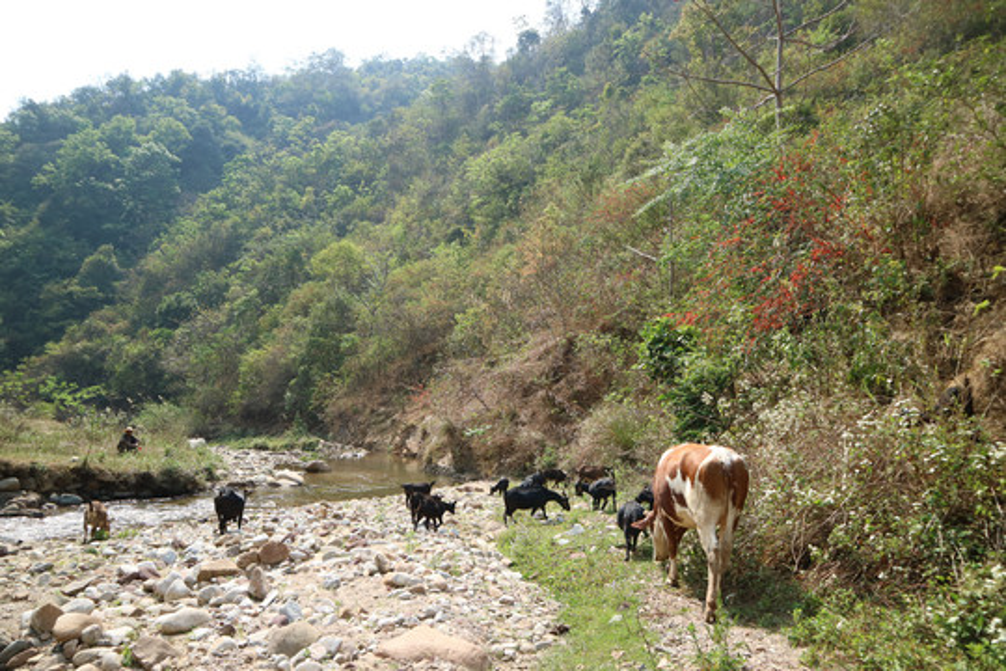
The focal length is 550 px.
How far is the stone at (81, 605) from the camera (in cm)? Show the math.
Edge pixels: (63, 605), (95, 607)
Actual size ~ 36.9 cm
Size in pixels = sqrt((95 - 63)**2 + (607 - 605)**2) = 32 px
Depth = focal length * actual size / size in pixels = 550 * 36.9 / 32 = 634.2 cm
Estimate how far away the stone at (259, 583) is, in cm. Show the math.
Edge pixels: (257, 565), (259, 601)
Actual size ~ 42.8 cm
Size in pixels = sqrt((259 - 257)**2 + (601 - 565)**2) = 36 px
Depth = focal length * actual size / size in pixels = 550 * 42.8 / 36 = 653.9 cm
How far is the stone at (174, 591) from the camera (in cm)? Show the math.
Edge pixels: (162, 593), (190, 593)
Actual size ~ 33.5 cm
Size in pixels = 190 - 162 = 28 px
Depth = focal length * actual size / size in pixels = 550 * 33.5 / 28 = 658.0 cm
